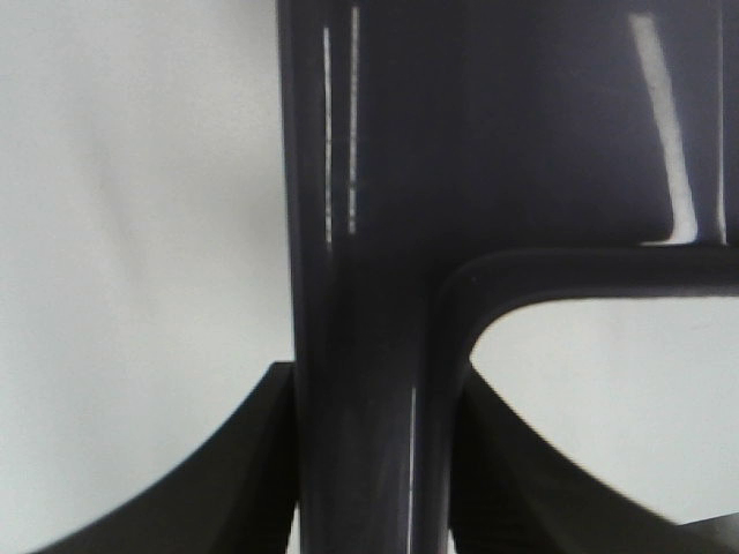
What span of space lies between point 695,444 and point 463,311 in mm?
132

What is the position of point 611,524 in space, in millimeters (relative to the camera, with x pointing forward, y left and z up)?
(64, -27, -30)

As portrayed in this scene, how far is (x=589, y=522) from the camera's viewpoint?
0.213 ft

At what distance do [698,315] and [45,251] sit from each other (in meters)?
0.23

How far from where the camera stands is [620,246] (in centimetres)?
18.3

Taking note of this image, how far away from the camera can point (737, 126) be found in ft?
0.56

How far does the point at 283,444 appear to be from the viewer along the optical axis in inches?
3.87

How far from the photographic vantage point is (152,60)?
17.1 cm

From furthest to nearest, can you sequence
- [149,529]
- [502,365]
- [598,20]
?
[502,365]
[598,20]
[149,529]

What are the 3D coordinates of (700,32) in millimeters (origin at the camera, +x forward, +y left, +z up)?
(161, -93, 61)

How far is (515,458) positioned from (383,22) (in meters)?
0.12

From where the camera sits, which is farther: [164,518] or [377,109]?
[377,109]

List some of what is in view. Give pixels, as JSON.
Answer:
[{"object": "dustpan handle", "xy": [370, 346]}]

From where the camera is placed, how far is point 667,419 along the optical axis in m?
0.23

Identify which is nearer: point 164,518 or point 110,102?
point 164,518

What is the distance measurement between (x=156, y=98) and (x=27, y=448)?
0.15 meters

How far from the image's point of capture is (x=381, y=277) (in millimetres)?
175

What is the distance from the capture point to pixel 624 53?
0.16 m
